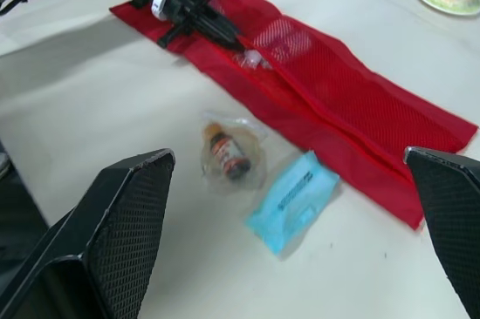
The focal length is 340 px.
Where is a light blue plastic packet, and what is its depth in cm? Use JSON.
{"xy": [297, 198], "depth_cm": 30.3}
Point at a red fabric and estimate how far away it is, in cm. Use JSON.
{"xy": [335, 108], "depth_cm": 39.1}
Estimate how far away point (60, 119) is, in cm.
35.9
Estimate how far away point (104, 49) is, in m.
0.431
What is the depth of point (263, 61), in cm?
42.4
